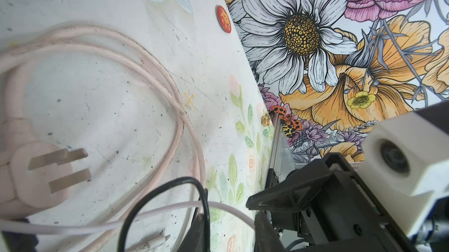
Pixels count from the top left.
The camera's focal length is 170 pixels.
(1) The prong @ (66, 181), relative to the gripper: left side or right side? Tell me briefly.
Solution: Left, I think.
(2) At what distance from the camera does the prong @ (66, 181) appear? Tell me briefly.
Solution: 3.8 inches.
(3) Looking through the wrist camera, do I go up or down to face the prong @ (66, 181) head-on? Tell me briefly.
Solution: Up, as the camera sees it.
